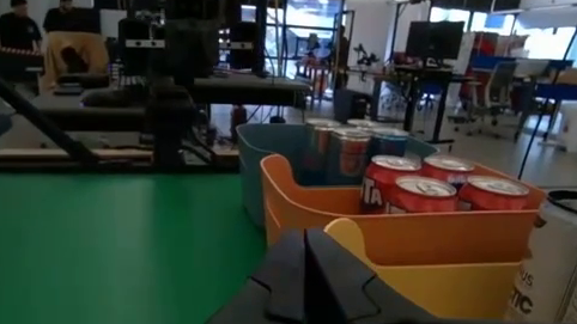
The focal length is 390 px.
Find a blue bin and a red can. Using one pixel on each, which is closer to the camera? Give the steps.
Blue bin: pixel (266, 139), depth ≈ 57.3 cm
Red can: pixel (425, 195), depth ≈ 34.5 cm
Compare the depths: 34.5 < 57.3
Answer: red can
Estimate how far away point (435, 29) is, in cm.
466.5
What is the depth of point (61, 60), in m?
3.20
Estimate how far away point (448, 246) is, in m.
0.32
